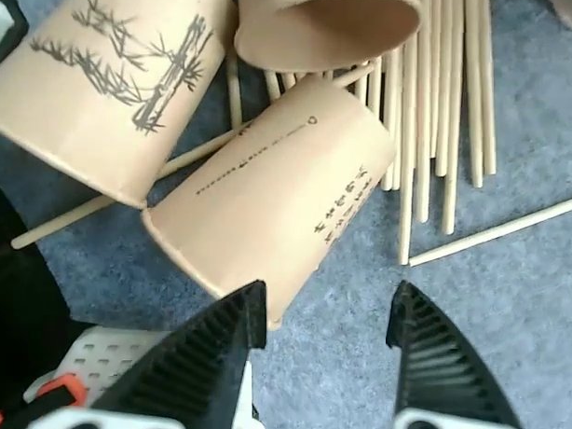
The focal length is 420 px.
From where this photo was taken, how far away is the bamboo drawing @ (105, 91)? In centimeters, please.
Maybe 13.9 cm.
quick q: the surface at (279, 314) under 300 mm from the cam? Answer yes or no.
Yes.
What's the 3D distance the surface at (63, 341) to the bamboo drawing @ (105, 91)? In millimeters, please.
Around 138 mm.
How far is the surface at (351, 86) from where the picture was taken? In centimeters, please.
Around 20.9 cm.
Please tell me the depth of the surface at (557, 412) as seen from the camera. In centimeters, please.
Close to 25.5 cm.
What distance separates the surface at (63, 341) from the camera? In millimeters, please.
Roughly 214 mm from the viewpoint.
